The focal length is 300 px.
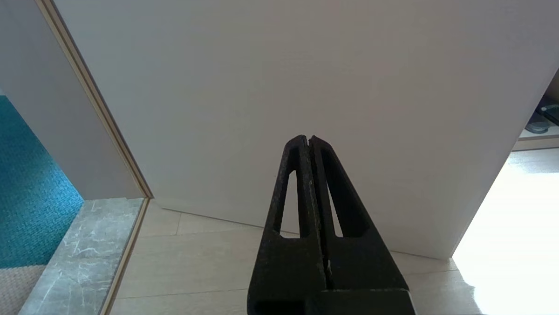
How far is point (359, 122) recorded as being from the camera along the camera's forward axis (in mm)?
627

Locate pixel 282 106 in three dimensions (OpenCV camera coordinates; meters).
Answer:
(0.006, -0.109, 0.647)

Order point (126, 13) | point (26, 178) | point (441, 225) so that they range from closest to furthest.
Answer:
point (126, 13) → point (441, 225) → point (26, 178)

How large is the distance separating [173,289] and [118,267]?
183 mm

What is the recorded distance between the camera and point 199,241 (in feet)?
3.091

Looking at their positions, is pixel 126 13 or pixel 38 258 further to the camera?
pixel 38 258

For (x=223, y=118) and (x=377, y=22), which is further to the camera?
(x=223, y=118)

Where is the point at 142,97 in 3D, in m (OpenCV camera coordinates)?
(-0.333, -0.145, 0.734)

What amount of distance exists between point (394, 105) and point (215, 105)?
1.258 ft

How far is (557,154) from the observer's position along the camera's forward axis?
1.103 metres

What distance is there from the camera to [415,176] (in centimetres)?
68.1

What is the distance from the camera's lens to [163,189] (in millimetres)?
965

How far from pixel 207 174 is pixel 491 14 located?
713mm

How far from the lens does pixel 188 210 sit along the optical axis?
101.0cm

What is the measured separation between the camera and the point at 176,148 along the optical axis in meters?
0.825

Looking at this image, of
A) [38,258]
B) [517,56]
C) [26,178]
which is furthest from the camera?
[26,178]

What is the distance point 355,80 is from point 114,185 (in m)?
0.857

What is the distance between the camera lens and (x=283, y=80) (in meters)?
0.608

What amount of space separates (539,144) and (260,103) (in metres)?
1.137

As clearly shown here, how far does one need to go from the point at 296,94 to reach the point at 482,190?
0.456 metres

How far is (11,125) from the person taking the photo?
147.2 cm

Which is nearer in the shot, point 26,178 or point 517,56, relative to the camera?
point 517,56

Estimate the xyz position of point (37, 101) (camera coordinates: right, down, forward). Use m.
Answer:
(-0.654, -0.150, 0.815)
